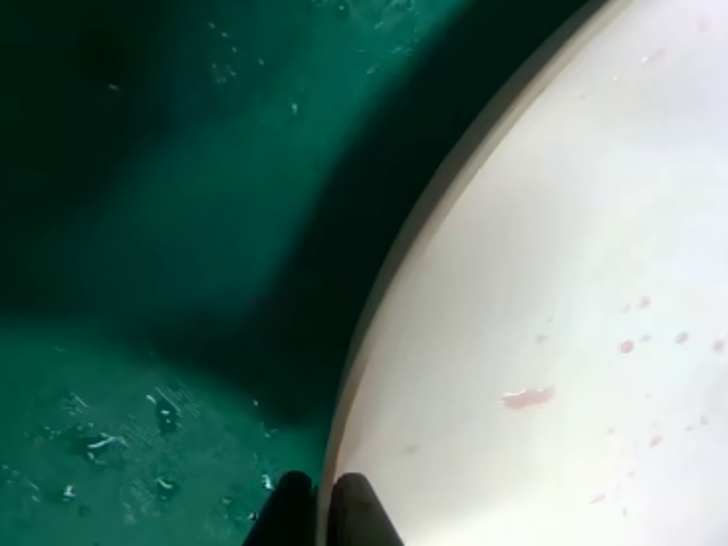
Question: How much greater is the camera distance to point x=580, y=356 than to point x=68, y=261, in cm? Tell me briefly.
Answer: Depth difference is 2.1 cm.

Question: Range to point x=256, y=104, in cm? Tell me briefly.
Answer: The camera is 8.1 cm from point x=256, y=104.

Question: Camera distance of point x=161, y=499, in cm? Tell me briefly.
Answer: Maybe 10.5 cm.

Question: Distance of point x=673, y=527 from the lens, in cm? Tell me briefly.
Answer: Estimated at 12.8 cm.

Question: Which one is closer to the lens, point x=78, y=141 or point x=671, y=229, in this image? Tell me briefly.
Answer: That's point x=78, y=141.

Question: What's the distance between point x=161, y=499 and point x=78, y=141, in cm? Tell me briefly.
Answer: approx 6.0 cm

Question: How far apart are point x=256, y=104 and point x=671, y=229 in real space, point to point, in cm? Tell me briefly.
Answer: approx 6.5 cm

